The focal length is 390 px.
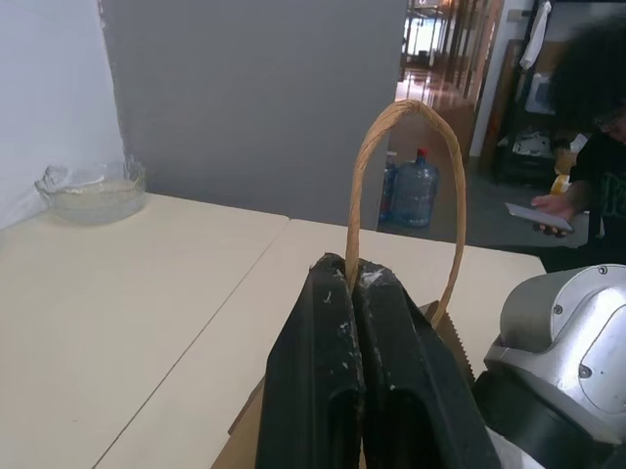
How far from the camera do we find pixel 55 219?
0.648 m

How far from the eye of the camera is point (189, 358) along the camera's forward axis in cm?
38.9

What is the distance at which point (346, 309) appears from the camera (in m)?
0.070

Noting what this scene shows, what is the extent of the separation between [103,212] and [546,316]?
0.649 metres

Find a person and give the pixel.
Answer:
(599,116)

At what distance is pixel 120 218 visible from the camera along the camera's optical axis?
659mm

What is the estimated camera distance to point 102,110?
0.772 m

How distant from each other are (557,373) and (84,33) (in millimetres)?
864

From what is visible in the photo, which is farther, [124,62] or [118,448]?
[124,62]

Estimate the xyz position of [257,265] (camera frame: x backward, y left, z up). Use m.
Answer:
(-0.548, 0.076, -0.042)

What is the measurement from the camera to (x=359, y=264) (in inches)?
3.42

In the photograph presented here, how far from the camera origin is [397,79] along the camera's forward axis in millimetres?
663

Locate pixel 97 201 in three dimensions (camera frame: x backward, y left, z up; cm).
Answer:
(-61.9, 34.5, 5.5)

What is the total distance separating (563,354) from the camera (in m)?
0.160

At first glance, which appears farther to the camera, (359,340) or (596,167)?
(596,167)

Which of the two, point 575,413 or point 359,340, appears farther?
point 575,413

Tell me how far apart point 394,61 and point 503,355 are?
58.4 cm
